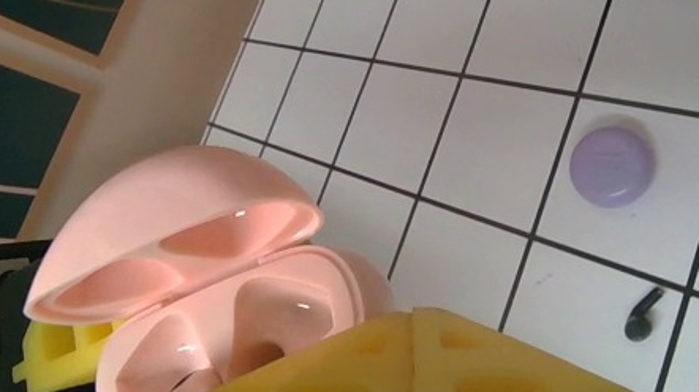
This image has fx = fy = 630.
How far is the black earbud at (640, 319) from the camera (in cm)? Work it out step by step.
True size ≈ 2.9 cm
Endpoints: (633, 341), (650, 291)
Size in pixels = √((650 − 633)² + (341 − 291)²) = 53 px
Depth = focal length × true size ÷ size in pixels = 630 × 2.9 ÷ 53 = 34.5 cm
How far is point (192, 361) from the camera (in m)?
0.098
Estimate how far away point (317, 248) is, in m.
0.094
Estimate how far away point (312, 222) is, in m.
0.093
